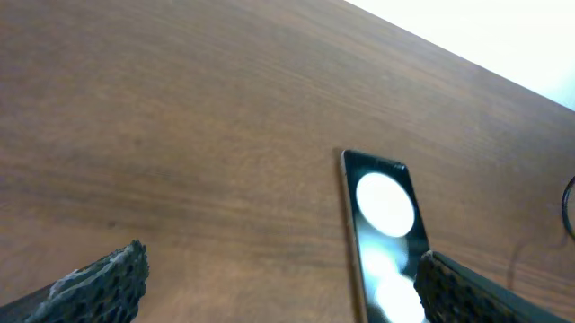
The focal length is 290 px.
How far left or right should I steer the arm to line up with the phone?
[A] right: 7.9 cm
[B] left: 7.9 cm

[A] right: 7.9 cm

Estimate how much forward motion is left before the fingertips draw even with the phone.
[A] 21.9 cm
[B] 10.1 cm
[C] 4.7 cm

[B] 10.1 cm

